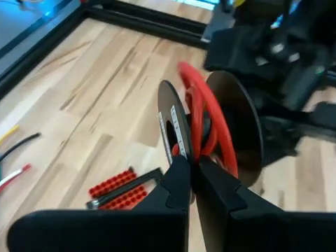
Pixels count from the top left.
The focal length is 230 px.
How far away does pixel (302, 198) sit from the point where this was shot in cm? 32.7
Depth order question: does pixel (195, 162) come after pixel (222, 221) going away from the camera? (Y/N) Y.
What's the distance from my viewpoint to pixel (201, 13) in cm? 59.8
Checking: how far is pixel (86, 128) from my camera right now in cm? 36.0
